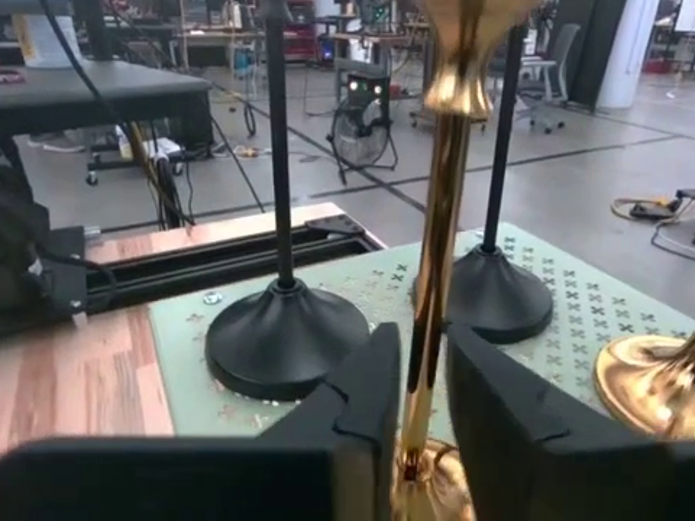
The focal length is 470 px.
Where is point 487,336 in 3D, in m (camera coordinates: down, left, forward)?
(0.033, -0.061, 0.201)

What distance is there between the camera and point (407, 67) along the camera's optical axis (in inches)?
207.52

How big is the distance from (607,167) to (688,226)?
108.9 cm

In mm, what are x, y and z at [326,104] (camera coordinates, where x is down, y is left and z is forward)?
(-1650, 213, 5043)

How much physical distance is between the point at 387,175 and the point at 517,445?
341.5 centimetres

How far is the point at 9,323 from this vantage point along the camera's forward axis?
1.468 feet

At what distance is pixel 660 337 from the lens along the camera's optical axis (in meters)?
0.18

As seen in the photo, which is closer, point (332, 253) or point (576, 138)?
point (332, 253)

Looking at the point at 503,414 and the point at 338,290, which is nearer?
the point at 503,414

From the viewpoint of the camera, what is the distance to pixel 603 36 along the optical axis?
4.56 m

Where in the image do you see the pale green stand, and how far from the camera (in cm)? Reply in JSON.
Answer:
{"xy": [574, 340], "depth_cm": 19.9}

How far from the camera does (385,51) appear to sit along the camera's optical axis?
4868mm

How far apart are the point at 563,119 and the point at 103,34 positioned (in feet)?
15.22

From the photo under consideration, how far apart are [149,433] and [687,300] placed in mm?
2202

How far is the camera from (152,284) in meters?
0.51

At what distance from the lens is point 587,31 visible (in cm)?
464.6

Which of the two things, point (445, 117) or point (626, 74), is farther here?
point (626, 74)

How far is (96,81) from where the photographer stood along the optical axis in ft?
2.96
